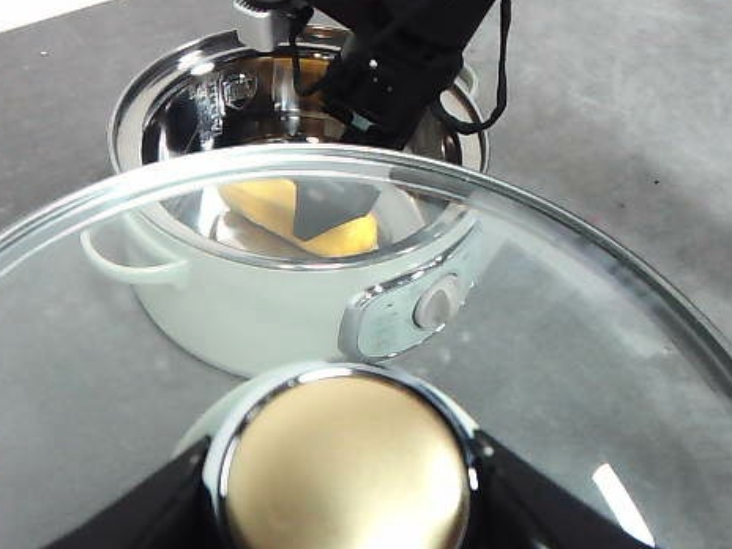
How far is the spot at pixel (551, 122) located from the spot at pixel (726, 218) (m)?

0.183 m

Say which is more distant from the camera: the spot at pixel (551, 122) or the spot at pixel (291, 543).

the spot at pixel (551, 122)

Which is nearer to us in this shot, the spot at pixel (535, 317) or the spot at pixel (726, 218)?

the spot at pixel (535, 317)

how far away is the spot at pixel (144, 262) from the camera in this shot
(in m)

0.415 m

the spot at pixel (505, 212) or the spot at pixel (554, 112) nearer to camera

the spot at pixel (505, 212)

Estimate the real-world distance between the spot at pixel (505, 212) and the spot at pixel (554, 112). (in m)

0.538 m

